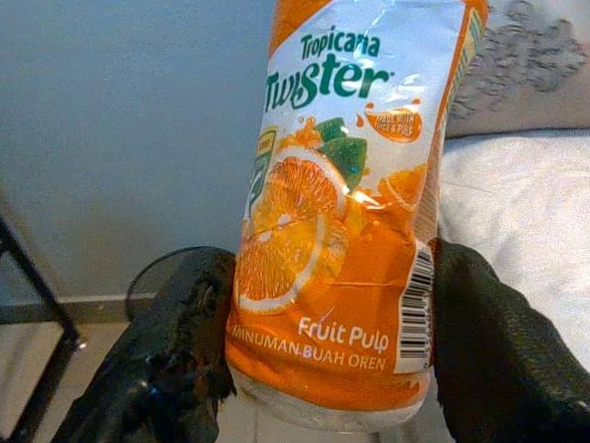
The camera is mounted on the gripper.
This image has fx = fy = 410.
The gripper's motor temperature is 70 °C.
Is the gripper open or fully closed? Partly open, around the bottle
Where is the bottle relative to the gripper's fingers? The bottle is between the two dark gripper fingers.
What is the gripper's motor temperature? 70 °C
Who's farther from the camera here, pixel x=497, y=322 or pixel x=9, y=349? Pixel x=9, y=349
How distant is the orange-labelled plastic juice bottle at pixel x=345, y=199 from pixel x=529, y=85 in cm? Approximately 48.3 cm
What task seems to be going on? Picking up or holding a bottle
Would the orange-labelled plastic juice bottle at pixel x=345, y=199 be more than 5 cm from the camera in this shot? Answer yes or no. Yes
